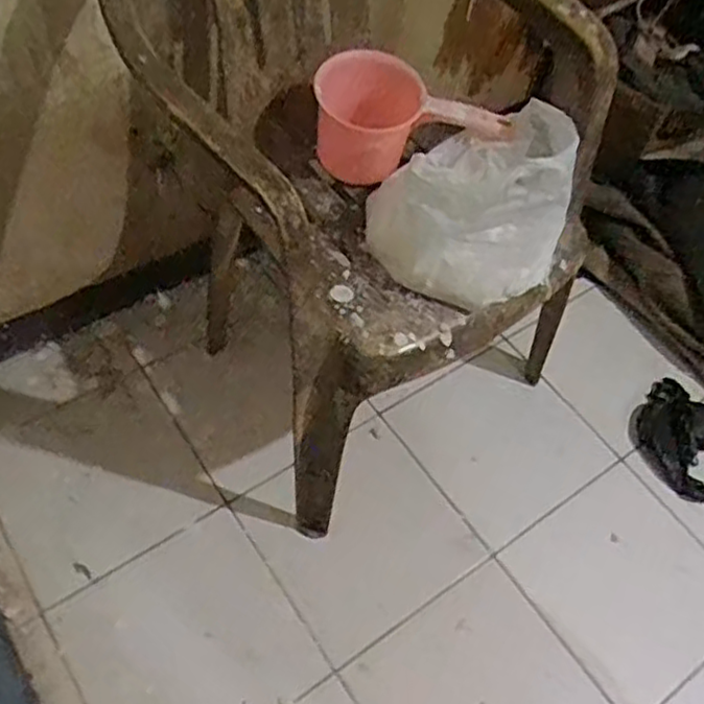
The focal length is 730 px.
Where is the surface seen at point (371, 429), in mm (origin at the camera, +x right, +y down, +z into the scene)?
(34, 136, 1271)

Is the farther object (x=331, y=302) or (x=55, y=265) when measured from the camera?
(x=55, y=265)

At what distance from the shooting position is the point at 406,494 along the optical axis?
4.021 feet

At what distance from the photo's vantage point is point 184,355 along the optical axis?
52.83 inches

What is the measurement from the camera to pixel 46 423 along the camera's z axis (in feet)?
4.29

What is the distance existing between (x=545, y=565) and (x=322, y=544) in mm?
371

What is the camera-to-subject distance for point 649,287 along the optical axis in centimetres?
147.6

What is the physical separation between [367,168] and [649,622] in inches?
33.42

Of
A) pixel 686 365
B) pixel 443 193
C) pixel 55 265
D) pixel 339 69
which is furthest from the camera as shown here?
pixel 686 365

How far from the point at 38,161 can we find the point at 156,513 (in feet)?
1.87

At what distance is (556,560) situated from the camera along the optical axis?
3.949 feet

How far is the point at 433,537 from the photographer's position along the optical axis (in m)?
1.20

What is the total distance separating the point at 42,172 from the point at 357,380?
0.61 m

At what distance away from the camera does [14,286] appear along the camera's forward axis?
121.2 cm

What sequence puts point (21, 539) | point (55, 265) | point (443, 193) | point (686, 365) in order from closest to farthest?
point (443, 193), point (21, 539), point (55, 265), point (686, 365)

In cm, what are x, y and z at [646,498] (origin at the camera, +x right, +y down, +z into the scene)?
(51.5, 25.7, 127.3)

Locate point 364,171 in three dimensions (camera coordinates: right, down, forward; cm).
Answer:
(1.6, -24.6, 99.4)

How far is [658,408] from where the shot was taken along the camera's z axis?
1.32 meters

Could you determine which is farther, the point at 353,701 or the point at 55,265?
the point at 55,265

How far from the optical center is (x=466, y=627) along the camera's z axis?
1.11m

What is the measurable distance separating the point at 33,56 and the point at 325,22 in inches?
15.43

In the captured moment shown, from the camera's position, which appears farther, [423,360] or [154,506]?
[154,506]

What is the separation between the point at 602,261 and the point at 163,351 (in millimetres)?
881
